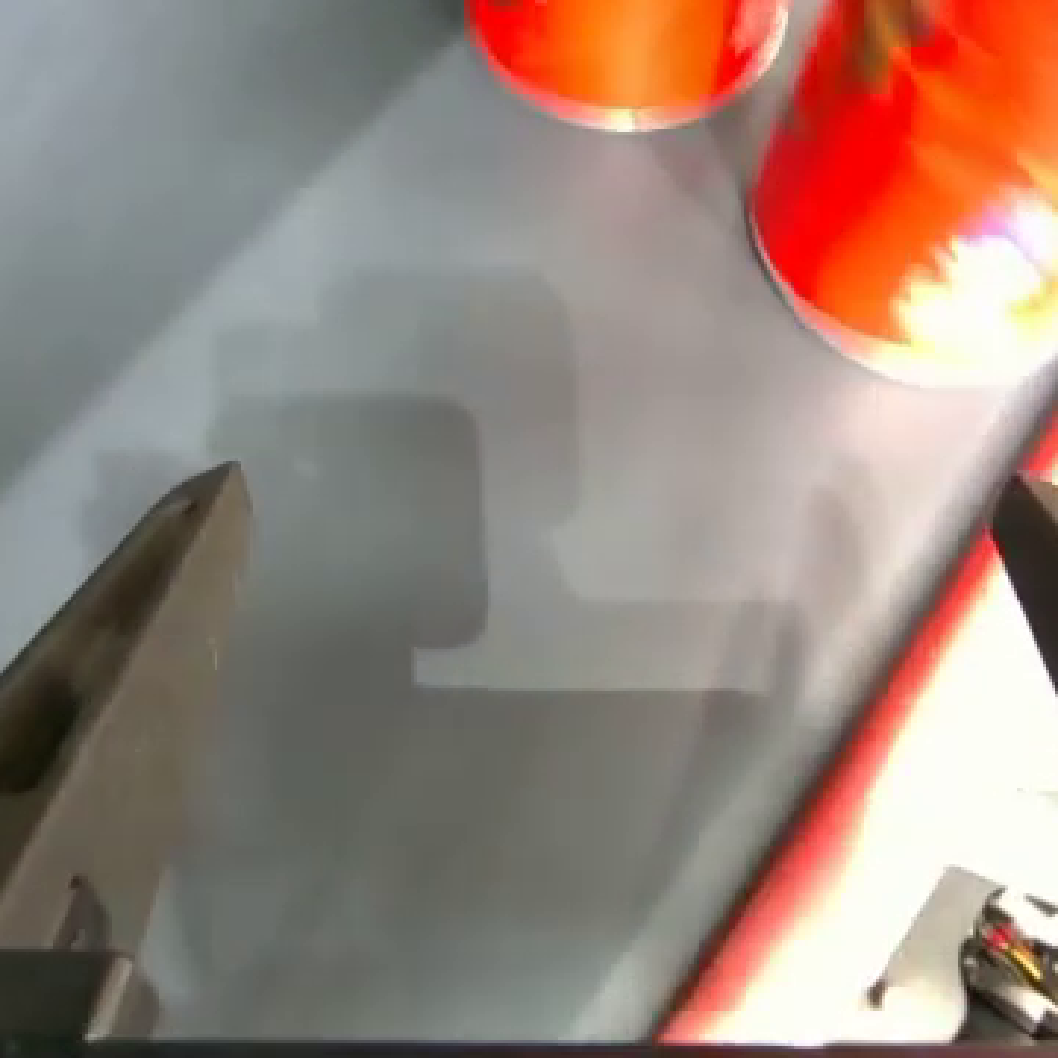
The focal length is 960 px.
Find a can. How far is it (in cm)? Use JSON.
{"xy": [621, 63], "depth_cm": 18.1}
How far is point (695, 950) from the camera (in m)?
0.151
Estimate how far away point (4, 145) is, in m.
0.195
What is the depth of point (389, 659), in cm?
16.4
